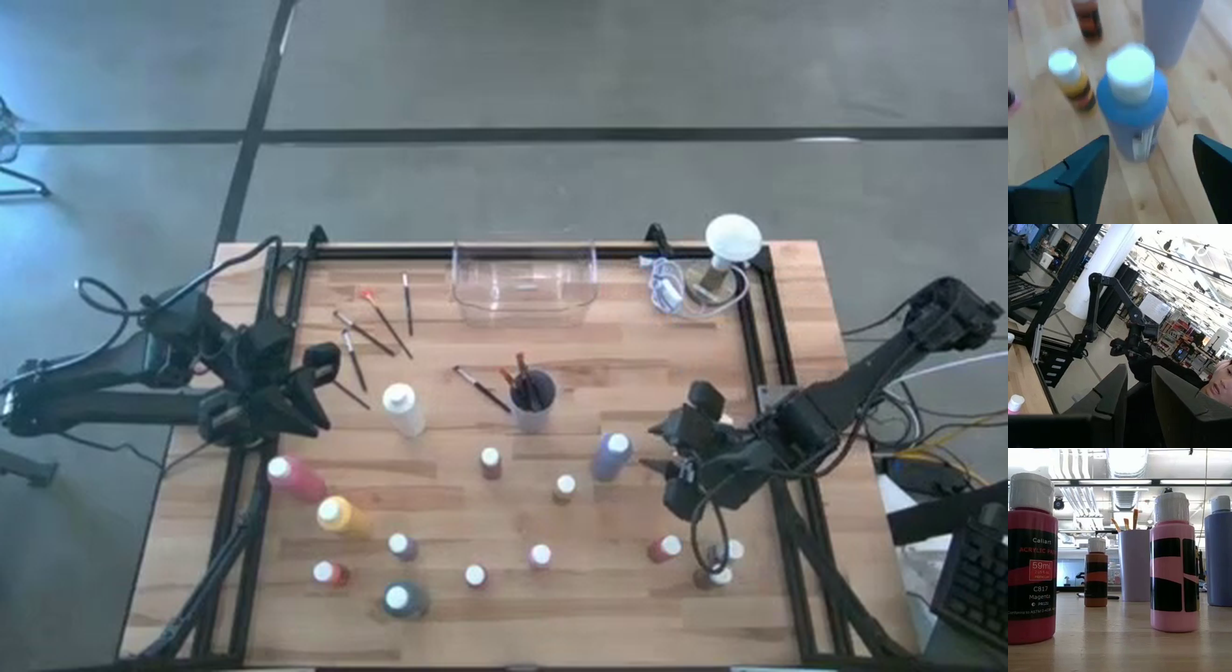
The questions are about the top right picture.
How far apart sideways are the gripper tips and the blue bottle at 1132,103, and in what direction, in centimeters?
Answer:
1.3 centimeters left
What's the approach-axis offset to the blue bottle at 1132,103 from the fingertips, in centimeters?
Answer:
0.8 centimeters
